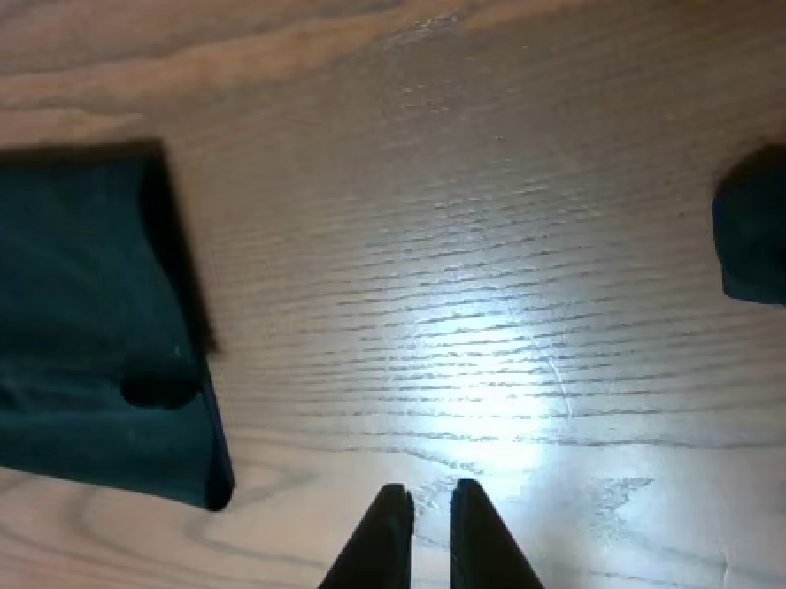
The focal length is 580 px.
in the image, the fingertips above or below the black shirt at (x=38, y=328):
Below.
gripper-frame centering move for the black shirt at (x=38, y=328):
Left: 20.1 centimeters, down: 5.5 centimeters.
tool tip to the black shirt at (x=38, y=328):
28.1 centimeters.
